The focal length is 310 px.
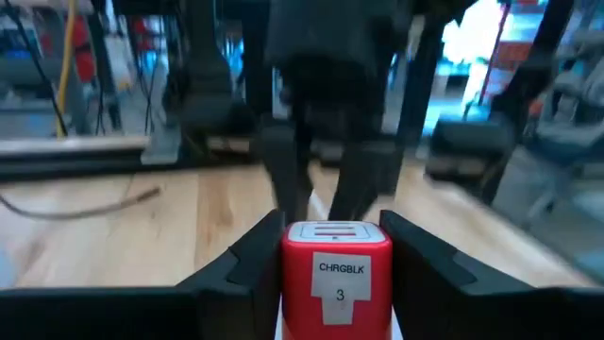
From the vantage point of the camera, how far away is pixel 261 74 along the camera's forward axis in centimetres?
81.1

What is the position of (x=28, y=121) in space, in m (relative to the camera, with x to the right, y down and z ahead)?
(-2.212, -0.418, 2.430)

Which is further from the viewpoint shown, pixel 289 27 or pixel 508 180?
pixel 508 180

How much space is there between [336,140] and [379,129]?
2.6 cm

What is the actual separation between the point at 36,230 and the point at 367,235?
379mm

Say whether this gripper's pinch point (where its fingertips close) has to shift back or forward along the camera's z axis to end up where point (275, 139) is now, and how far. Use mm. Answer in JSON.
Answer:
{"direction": "forward", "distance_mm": 62}

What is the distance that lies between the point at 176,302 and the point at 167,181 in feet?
1.414

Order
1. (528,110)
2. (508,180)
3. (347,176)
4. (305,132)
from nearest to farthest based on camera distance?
1. (347,176)
2. (305,132)
3. (528,110)
4. (508,180)

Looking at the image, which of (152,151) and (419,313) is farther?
(152,151)

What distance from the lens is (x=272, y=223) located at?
0.300 ft

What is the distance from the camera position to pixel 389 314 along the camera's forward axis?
0.285 feet

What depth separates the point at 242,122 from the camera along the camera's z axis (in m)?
0.191

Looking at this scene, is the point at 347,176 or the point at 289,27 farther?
the point at 347,176

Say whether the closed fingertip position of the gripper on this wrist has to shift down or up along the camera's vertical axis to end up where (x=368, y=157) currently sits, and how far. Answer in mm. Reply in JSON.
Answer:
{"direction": "up", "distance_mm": 28}

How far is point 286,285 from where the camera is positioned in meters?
0.086

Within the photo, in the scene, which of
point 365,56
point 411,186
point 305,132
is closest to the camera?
point 365,56

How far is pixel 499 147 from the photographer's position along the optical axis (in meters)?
0.146

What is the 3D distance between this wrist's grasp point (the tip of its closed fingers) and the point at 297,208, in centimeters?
6.1

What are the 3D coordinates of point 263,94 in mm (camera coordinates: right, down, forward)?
(-111, -214, 837)

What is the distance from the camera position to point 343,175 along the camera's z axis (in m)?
0.165

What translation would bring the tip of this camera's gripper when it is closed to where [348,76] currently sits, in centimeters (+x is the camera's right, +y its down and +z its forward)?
(1.2, -6.7, 4.3)

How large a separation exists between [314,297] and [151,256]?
0.262m

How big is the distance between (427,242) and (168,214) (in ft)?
1.110

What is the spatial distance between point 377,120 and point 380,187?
0.128 ft

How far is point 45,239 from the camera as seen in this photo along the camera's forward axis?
30.5cm

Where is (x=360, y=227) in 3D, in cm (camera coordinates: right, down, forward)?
(1.8, 1.7, 9.6)

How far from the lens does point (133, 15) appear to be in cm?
74.0
